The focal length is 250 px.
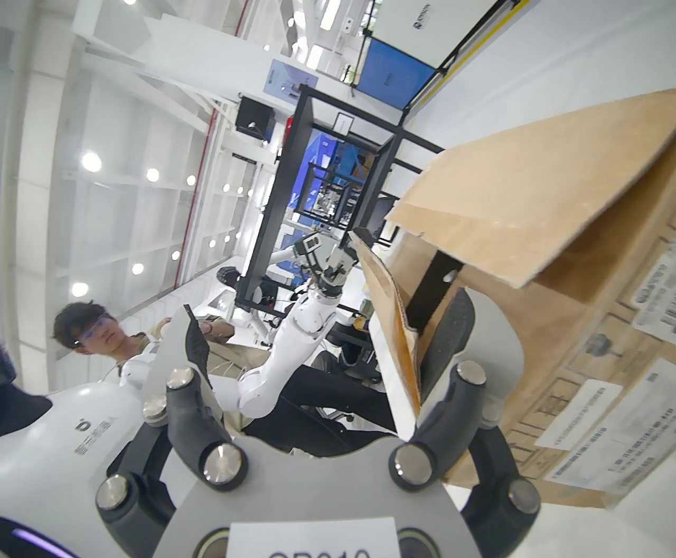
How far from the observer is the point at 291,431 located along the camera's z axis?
924mm

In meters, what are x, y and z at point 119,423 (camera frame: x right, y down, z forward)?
(-0.354, 0.236, 0.410)

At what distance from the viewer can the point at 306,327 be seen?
657 millimetres

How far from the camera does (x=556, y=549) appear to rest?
198mm

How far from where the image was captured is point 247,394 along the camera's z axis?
749mm

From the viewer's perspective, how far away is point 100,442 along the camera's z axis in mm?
365

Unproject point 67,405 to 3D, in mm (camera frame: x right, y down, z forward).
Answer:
(-449, 208, 405)

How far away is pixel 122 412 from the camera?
16.96 inches

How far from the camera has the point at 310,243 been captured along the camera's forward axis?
612mm

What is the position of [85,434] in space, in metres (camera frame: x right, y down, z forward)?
(-0.377, 0.233, 0.366)

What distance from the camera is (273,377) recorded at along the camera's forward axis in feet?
2.35

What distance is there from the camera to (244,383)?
0.77 metres
